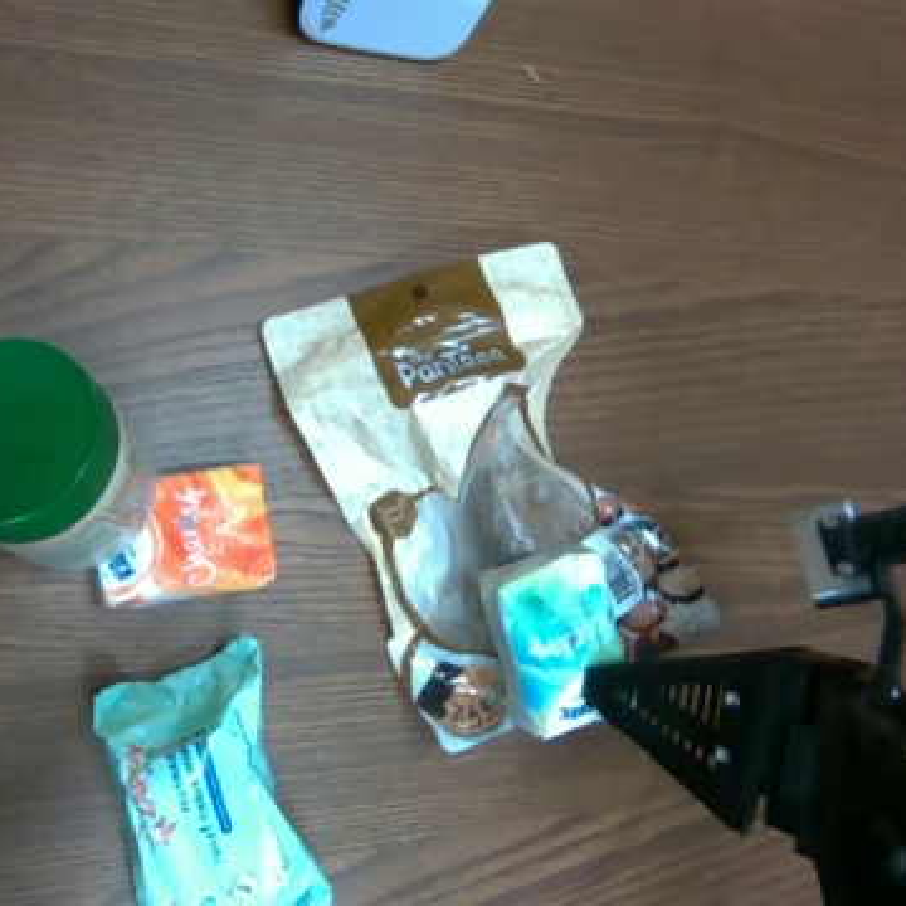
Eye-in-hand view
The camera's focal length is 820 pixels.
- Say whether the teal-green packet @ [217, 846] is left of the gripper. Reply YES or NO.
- YES
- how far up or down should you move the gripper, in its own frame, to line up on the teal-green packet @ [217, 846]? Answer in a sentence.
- Measured in the wrist cam image, the teal-green packet @ [217, 846]'s vertical distance from the end effector's aim line is 0.219 metres down.
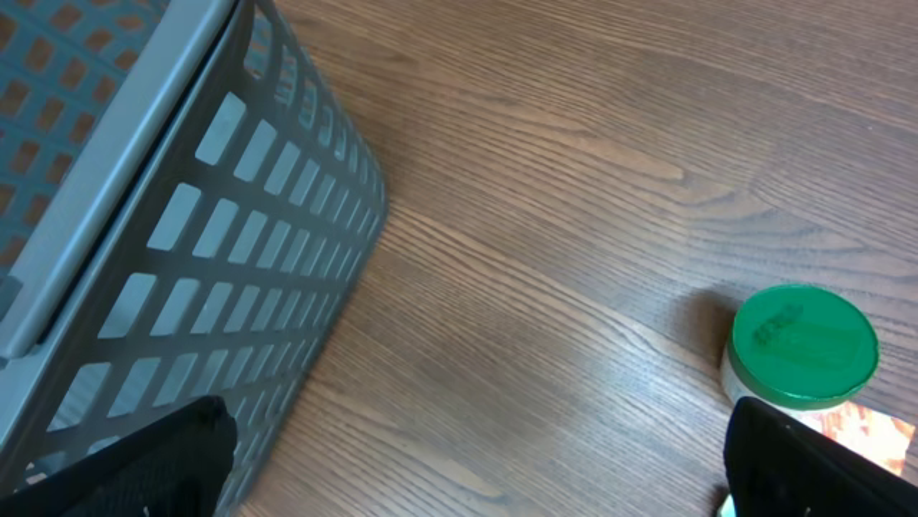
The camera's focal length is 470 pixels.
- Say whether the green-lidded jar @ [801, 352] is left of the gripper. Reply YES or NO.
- NO
